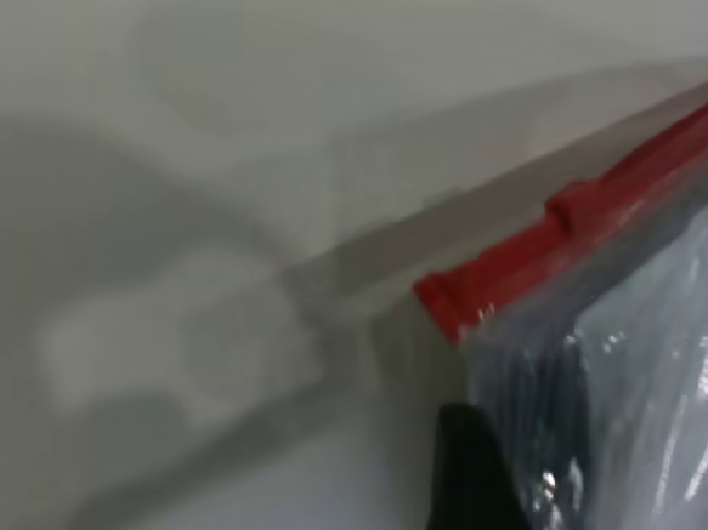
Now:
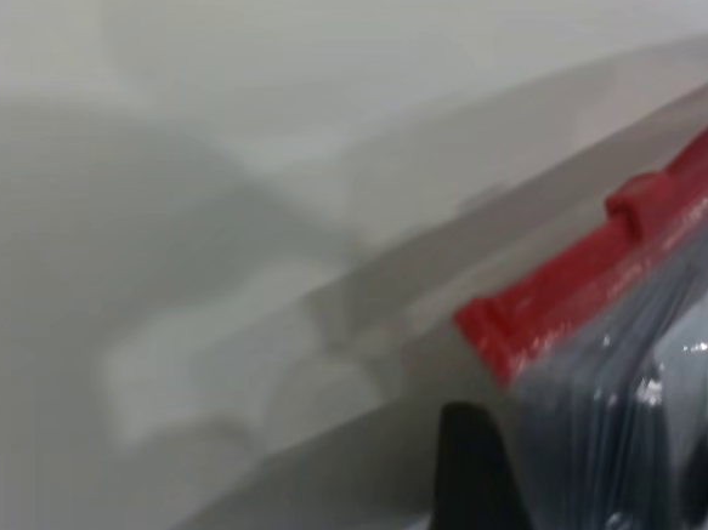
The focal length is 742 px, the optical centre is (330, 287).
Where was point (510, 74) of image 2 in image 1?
[474, 89]
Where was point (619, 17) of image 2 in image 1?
[570, 47]
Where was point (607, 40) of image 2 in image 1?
[559, 66]
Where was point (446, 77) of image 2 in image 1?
[420, 87]
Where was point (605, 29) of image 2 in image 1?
[557, 57]
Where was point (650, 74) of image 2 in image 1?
[595, 96]
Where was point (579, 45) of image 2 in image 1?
[534, 68]
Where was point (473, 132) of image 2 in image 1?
[441, 134]
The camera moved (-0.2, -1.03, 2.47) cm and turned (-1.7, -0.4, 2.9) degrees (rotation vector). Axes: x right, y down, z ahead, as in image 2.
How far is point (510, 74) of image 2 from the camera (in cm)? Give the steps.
Same point in image 1: (474, 89)
Lens distortion: small
Without the rotation = (474, 89) rotated by (1.7, 0.4, -2.9) degrees = (470, 58)
Disparity in x = 470 - 510 = -40 px
Pixels from centre = 470 - 330 = 140 px
Depth = (focal length * move right - pixels from centre * move ahead) / disparity = (742 * (-0.2) - 140 * 2.47) / (-40) = (-148.4 - 345.8) / (-40) = -494.2 / (-40) = 12.4 cm
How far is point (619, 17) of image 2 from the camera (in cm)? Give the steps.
Same point in image 1: (570, 47)
Lens distortion: small
Without the rotation = (570, 47) rotated by (1.7, 0.4, -2.9) degrees = (565, 10)
Disparity in x = 565 - 619 = -54 px
Pixels from centre = 565 - 330 = 235 px
Depth = (focal length * move right - pixels from centre * move ahead) / disparity = (742 * (-0.2) - 235 * 2.47) / (-54) = (-148.4 - 580.45) / (-54) = -728.85 / (-54) = 13.5 cm
